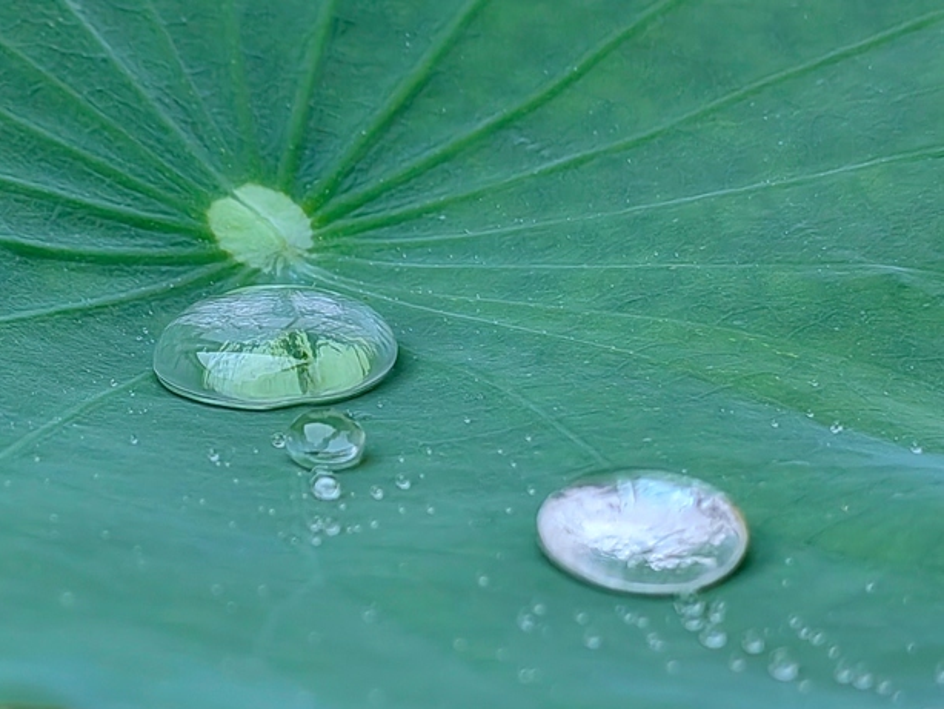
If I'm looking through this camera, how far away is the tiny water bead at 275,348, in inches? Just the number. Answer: 6.3
